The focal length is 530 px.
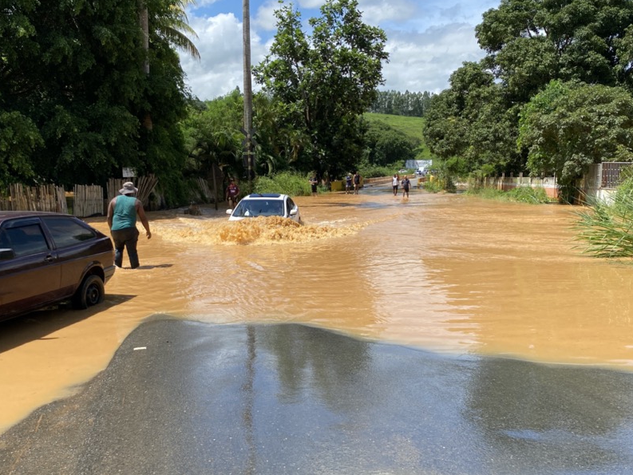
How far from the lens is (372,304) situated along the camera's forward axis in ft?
26.3

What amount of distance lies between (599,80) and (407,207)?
14.2 m

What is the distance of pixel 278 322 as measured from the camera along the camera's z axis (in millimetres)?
7047

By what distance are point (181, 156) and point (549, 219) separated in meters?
17.4

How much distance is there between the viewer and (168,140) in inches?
986

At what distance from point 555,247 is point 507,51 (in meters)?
24.4

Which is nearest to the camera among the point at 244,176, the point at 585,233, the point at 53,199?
the point at 585,233

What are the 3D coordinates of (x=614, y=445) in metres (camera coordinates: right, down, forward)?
(2.04, 1.42, 3.66)

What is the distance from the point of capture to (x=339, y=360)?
5.49 metres

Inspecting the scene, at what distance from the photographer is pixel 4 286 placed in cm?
592

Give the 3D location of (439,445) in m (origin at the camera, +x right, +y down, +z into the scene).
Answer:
(0.84, 1.43, 3.68)

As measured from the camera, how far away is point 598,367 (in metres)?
5.24

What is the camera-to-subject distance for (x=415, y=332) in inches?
260

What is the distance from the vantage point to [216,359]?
5500 millimetres

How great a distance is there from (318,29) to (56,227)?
3572 cm

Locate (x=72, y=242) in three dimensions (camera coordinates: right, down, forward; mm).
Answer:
(-3407, 67, 7455)

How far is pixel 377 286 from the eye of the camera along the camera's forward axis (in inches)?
367

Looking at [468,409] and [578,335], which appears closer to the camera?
[468,409]

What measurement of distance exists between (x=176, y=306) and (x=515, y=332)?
473 cm

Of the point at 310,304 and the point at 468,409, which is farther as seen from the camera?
the point at 310,304

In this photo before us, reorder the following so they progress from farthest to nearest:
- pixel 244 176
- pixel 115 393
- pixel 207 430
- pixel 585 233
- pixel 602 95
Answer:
pixel 244 176 > pixel 602 95 > pixel 585 233 > pixel 115 393 > pixel 207 430

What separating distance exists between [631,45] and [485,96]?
9.28 meters

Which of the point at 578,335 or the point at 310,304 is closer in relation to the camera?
the point at 578,335
